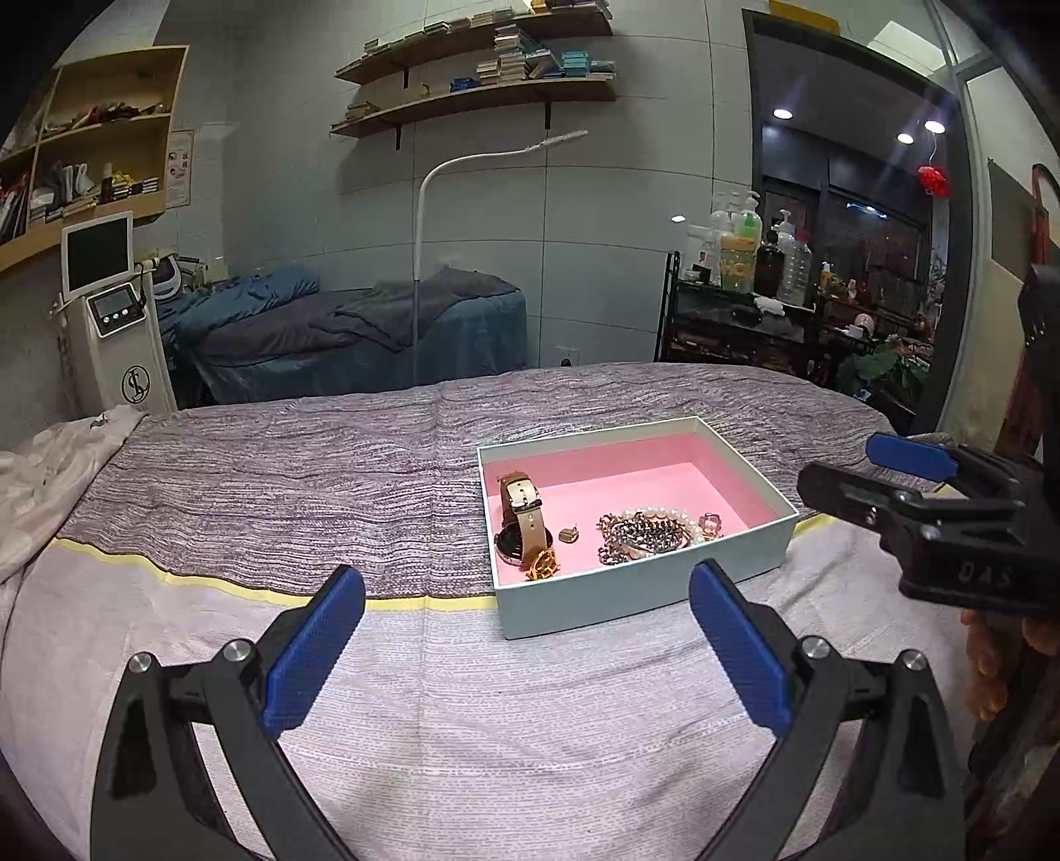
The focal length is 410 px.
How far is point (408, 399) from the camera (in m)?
0.55
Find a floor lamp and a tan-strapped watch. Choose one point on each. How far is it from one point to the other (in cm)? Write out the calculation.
Floor lamp: pixel (561, 138), depth ~ 90.3 cm
Tan-strapped watch: pixel (521, 501), depth ~ 25.8 cm
Offset across the image ~ 91.7 cm
Depth offset = 90.3 - 25.8 = 64.5 cm
Distance = sqrt(offset across the image**2 + depth offset**2) = sqrt(91.7**2 + 64.5**2) = 112.1 cm
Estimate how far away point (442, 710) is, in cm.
17.9
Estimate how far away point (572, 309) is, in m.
1.47
